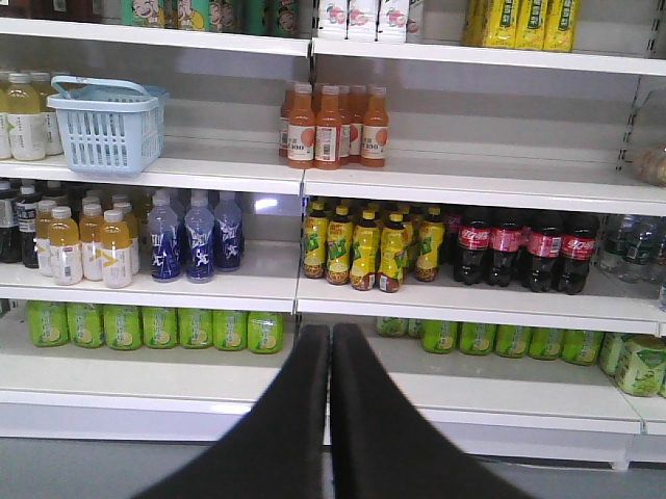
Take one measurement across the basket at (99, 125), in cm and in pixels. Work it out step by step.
True size ≈ 22.6 cm
Edge pixels: (58, 122), (162, 131)
Size in pixels = √((162 - 58)² + (131 - 122)²) = 104 px
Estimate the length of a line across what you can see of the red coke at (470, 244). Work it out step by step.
True size ≈ 7.7 cm
Edge pixels: (457, 243), (486, 247)
Size in pixels = √((486 - 457)² + (247 - 243)²) = 29 px
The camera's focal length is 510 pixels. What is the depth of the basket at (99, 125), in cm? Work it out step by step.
Distance from the camera = focal length × true size / size in pixels = 510 × 22.6 / 104 = 110.8 cm
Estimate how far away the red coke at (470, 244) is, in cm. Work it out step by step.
Distance from the camera = focal length × true size / size in pixels = 510 × 7.7 / 29 = 135.4 cm
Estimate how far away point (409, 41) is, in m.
1.282
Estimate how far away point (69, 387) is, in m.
1.139
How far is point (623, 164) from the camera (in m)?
1.474
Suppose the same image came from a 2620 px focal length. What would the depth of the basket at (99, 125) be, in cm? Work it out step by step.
Distance from the camera = focal length × true size / size in pixels = 2620 × 22.6 / 104 = 569.3 cm
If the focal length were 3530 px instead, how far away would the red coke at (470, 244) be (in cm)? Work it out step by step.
Distance from the camera = focal length × true size / size in pixels = 3530 × 7.7 / 29 = 937.3 cm
